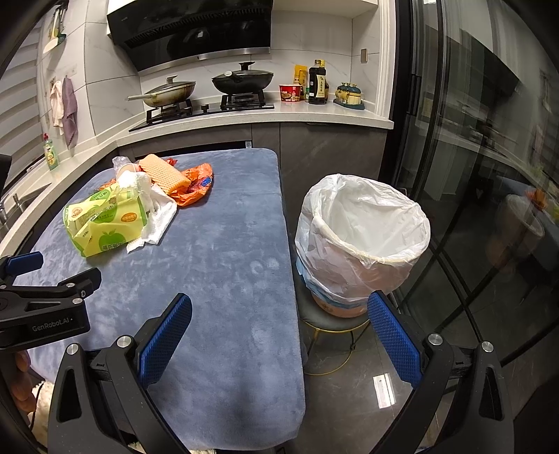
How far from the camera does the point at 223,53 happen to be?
94.3 centimetres

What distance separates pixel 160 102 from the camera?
83.7 cm

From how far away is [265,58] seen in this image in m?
1.023

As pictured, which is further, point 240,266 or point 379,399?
point 379,399

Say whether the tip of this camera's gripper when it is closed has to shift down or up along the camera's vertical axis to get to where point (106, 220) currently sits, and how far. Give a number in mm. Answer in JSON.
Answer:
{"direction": "up", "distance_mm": 58}

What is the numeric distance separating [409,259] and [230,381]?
30.9cm

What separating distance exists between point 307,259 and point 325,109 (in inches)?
31.89

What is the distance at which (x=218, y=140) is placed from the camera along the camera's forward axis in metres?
0.849

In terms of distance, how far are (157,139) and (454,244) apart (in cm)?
128.9

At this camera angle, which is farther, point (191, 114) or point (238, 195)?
point (191, 114)

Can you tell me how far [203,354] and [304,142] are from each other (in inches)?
35.16

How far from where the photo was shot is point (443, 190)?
2.046 ft

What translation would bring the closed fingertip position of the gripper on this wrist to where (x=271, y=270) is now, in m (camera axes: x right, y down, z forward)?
(-0.014, 0.011, 0.156)

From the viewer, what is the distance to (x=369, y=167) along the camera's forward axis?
0.980m

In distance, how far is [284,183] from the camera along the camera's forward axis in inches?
40.24

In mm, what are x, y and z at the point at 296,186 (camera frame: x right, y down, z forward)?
(75, -234, 1035)

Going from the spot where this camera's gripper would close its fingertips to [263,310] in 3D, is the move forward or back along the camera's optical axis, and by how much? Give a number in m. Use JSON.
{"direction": "forward", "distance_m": 0.112}

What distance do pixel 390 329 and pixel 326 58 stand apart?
1.539 meters

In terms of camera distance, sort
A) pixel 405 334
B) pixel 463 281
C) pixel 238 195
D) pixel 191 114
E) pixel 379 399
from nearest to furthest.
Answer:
pixel 405 334 → pixel 238 195 → pixel 463 281 → pixel 379 399 → pixel 191 114

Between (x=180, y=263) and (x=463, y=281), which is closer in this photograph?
(x=180, y=263)

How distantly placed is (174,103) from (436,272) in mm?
1506

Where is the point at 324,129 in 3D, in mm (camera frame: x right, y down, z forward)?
(187, -456, 851)

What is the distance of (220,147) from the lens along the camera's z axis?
2.878 ft

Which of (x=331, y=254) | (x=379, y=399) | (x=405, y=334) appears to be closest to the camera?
(x=405, y=334)

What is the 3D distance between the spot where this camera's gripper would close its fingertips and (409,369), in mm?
86

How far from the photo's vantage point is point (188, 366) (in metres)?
0.182

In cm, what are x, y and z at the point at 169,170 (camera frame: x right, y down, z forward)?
(-22.6, -13.0, 38.3)
